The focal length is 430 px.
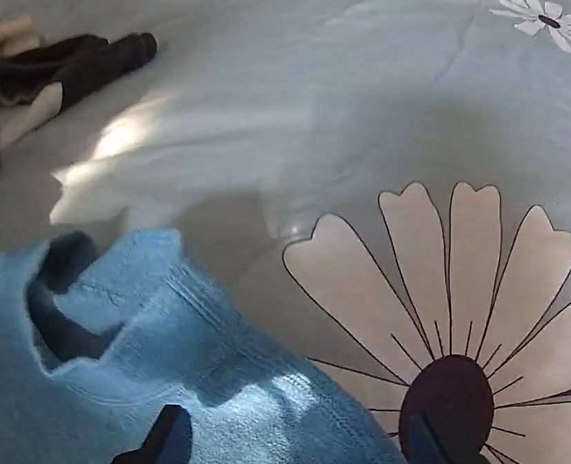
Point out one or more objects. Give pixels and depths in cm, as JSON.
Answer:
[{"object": "collar", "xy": [90, 299], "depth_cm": 14.9}]

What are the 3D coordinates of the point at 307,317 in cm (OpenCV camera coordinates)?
(0.9, 3.4, 16.7)

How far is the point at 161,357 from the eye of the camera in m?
0.131

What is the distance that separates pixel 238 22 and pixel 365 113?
0.974ft

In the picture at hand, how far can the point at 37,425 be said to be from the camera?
13.4 cm

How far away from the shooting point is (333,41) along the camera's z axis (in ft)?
1.309

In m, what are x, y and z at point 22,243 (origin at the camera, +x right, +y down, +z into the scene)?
(-0.168, 0.000, 0.236)

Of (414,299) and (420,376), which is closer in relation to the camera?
(420,376)

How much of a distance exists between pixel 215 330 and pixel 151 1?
74.8 cm

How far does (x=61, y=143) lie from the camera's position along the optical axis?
0.330m

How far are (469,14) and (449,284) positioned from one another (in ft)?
1.524

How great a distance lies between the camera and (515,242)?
0.184 meters

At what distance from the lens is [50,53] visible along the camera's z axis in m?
0.438

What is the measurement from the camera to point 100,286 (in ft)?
0.494

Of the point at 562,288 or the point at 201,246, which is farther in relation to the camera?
the point at 201,246

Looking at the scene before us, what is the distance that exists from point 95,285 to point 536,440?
173 mm

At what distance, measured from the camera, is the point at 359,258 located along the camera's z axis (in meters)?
0.186

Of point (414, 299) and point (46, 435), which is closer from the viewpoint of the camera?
point (46, 435)
